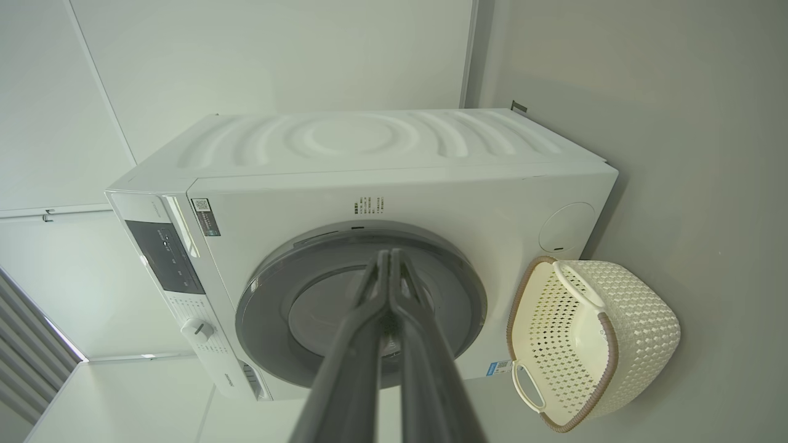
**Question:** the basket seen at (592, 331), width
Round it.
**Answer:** Approximately 30 centimeters.

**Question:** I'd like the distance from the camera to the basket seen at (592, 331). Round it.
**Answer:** Approximately 60 centimeters.

